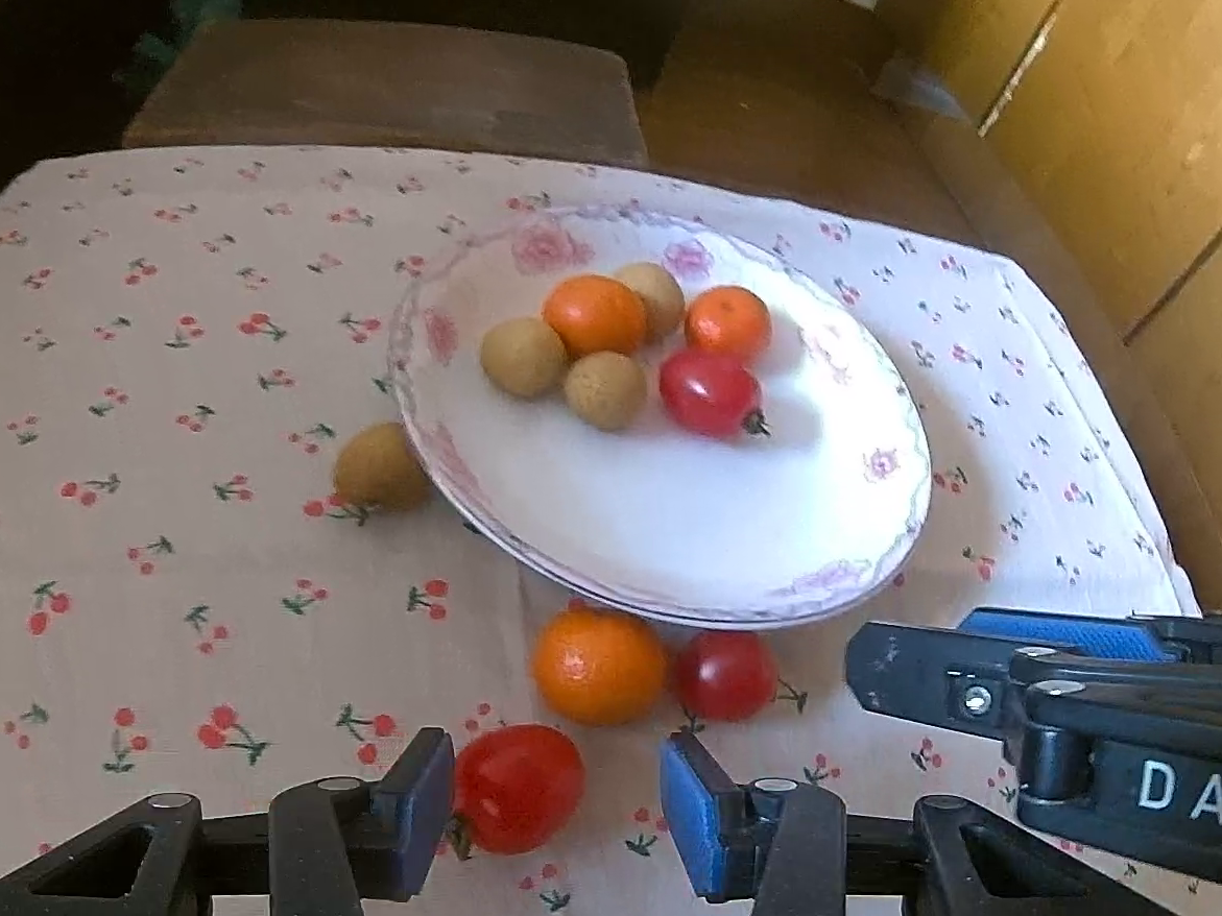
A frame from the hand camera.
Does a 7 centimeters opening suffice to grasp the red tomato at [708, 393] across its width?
Yes.
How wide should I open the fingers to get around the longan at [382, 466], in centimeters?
2.7
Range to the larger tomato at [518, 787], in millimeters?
168
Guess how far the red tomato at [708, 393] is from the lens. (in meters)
0.250
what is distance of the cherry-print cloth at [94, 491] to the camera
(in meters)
0.210
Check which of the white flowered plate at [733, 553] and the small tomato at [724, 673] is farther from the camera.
white flowered plate
